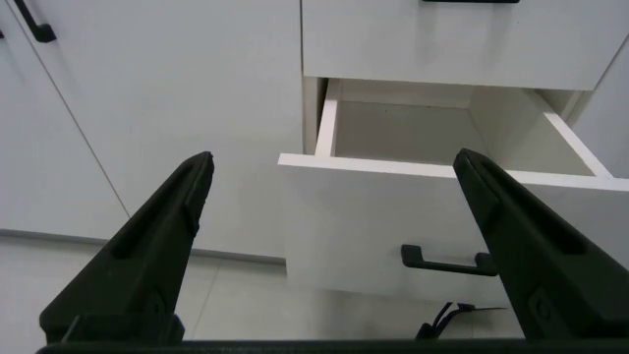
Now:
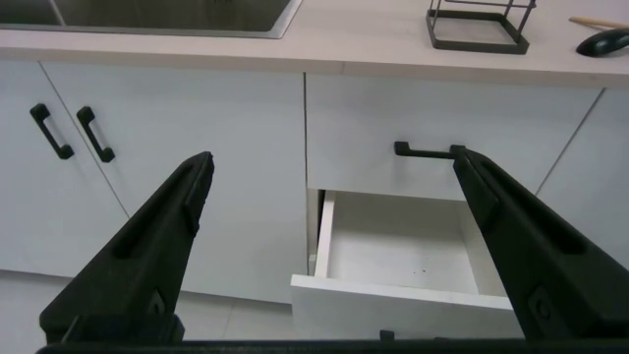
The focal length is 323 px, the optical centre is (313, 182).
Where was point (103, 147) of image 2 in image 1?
[39, 23]
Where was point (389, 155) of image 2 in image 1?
[413, 6]
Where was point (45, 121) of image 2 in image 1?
out of view
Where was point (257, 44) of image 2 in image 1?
out of view
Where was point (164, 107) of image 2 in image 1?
out of view
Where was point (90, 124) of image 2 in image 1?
out of view
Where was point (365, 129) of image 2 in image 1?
out of view
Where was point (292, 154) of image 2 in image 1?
[282, 15]
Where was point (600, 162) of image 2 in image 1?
out of view
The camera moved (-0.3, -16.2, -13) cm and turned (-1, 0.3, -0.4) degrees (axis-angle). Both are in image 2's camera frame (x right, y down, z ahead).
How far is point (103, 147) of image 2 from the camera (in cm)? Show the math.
Match in image 1: (39, 23)
Lens distortion: small
Without the rotation = (39, 23) rotated by (1, -0.3, 0.4) degrees = (35, 13)
Disparity in y = 13 - 147 = -134 px
Pixels from centre = 13 - 182 = -169 px
Depth = (focal length · move down - pixels from centre · move ahead) / disparity = (323 · (-16.2) - (-169) · (-13)) / (-134) = (-5232.6 - 2197) / (-134) = -7429.6 / (-134) = 55.4 cm
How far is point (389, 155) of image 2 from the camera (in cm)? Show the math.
Match in image 1: (413, 6)
Lens distortion: small
Without the rotation = (413, 6) rotated by (1, -0.3, 0.4) degrees = (413, 0)
Disparity in y = 0 - 155 = -155 px
Pixels from centre = 0 - 182 = -182 px
Depth = (focal length · move down - pixels from centre · move ahead) / disparity = (323 · (-16.2) - (-182) · (-13)) / (-155) = (-5232.6 - 2366) / (-155) = -7598.6 / (-155) = 49.0 cm
